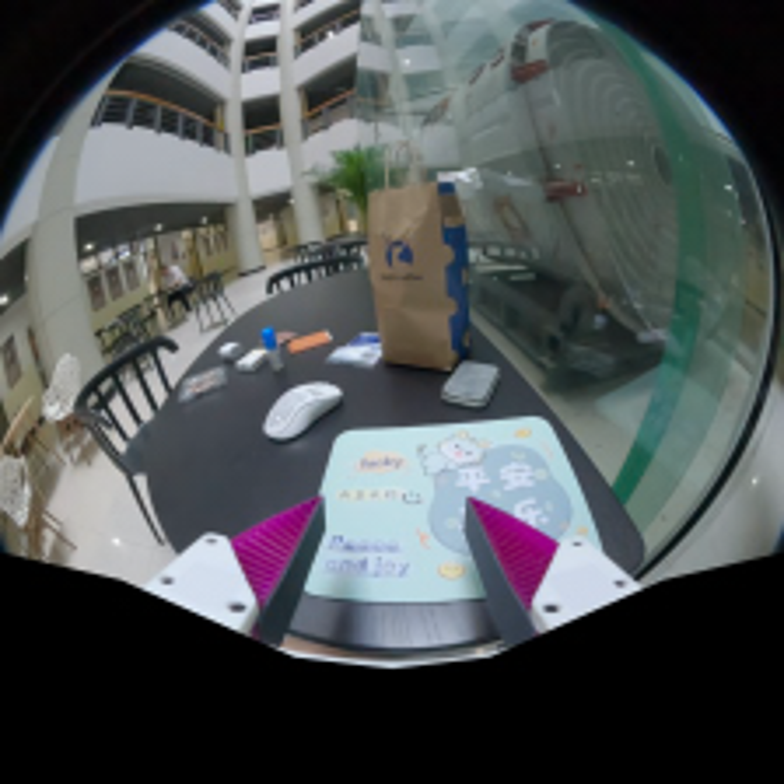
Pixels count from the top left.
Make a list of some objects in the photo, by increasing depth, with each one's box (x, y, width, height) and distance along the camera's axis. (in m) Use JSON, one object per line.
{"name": "light blue mouse pad", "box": [304, 416, 298, 186], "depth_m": 0.280}
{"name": "brown paper bag", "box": [368, 172, 101, 199], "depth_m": 0.389}
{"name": "white computer mouse", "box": [262, 382, 81, 59], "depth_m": 0.392}
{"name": "blue capped bottle", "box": [262, 326, 22, 45], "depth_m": 0.545}
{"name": "clear plastic packet", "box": [326, 343, 56, 25], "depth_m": 0.558}
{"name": "clear plastic packet", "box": [178, 368, 50, 34], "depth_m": 0.565}
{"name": "small white case", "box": [234, 350, 32, 21], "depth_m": 0.600}
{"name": "small white case", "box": [217, 343, 25, 17], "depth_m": 0.655}
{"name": "orange object", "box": [287, 329, 45, 25], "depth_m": 0.673}

